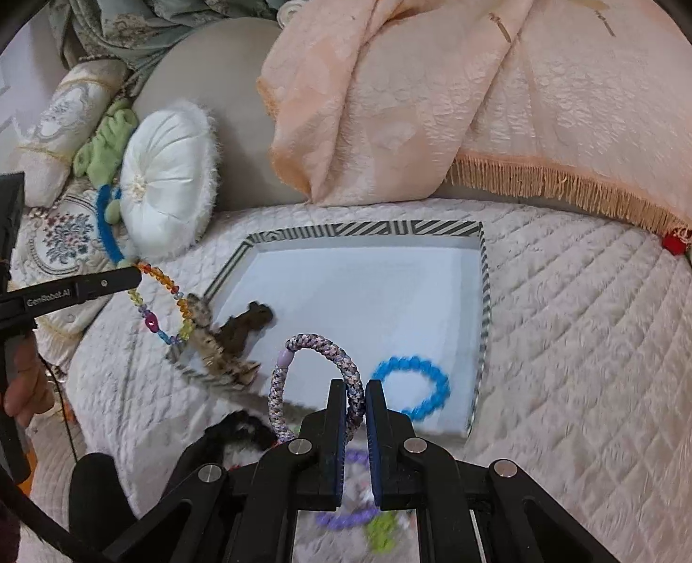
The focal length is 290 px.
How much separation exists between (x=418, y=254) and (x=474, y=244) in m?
0.067

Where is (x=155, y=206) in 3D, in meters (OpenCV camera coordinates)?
(-0.408, -0.173, 0.518)

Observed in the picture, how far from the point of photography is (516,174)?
1.036 ft

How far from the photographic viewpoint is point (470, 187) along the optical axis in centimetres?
37.1

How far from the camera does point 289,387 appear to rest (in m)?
0.256

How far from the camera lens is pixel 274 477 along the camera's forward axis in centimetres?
5.6

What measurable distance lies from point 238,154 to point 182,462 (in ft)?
1.930

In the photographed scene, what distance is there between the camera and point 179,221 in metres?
0.522

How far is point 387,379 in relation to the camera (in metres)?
0.232

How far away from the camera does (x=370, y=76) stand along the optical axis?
1.138 ft

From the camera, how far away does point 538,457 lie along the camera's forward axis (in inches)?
5.74

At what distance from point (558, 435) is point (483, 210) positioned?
0.304 meters

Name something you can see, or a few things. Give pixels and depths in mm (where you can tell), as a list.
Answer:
- blue bead bracelet (412, 386)
- brown scrunchie (248, 323): 306 mm
- braided lilac hair tie (299, 357)
- leopard hair clip (214, 344): 298 mm

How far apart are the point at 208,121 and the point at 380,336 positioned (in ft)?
1.838

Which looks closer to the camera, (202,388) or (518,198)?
(202,388)

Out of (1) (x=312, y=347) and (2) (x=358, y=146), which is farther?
(2) (x=358, y=146)

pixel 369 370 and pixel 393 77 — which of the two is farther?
pixel 393 77

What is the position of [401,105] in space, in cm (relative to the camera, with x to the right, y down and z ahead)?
(7.4, -24.4, 34.1)
